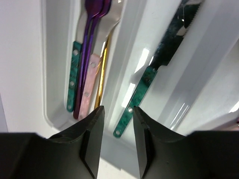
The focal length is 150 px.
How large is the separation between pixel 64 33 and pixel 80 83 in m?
0.064

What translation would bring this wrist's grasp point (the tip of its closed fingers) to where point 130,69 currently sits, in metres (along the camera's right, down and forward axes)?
(0.014, -0.043, 0.016)

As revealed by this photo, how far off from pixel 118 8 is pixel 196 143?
141mm

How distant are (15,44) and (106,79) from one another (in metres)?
0.180

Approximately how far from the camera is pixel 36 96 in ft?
0.911

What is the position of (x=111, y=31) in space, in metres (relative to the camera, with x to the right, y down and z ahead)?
(-0.007, -0.060, 0.154)

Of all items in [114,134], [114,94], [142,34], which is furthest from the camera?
[114,134]

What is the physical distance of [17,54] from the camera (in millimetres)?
253

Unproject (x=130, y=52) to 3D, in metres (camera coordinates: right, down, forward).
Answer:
(0.013, -0.039, 0.157)

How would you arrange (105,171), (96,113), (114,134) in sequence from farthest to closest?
(105,171) > (114,134) > (96,113)

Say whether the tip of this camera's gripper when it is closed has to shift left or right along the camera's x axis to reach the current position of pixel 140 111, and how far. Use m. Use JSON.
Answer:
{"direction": "right", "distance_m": 0.019}

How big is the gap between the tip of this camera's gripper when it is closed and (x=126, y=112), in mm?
41

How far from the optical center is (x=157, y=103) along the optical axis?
168 millimetres

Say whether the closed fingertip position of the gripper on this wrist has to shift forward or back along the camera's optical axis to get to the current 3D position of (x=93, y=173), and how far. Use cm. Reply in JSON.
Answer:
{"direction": "back", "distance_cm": 5.5}

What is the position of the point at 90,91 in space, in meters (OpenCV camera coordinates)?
(-0.036, 0.003, 0.193)

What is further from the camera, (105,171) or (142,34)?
(105,171)

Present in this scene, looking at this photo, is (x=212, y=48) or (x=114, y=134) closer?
(x=212, y=48)

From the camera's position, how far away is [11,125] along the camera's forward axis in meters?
0.389

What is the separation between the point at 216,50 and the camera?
12.2 cm

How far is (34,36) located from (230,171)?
255 millimetres

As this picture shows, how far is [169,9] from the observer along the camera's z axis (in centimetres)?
12.6

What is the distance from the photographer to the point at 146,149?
0.075 metres

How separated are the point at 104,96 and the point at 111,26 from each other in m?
0.085

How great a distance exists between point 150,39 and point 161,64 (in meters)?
0.027

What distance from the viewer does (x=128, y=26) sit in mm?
144

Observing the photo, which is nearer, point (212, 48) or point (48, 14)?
point (212, 48)

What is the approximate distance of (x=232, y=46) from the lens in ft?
0.383
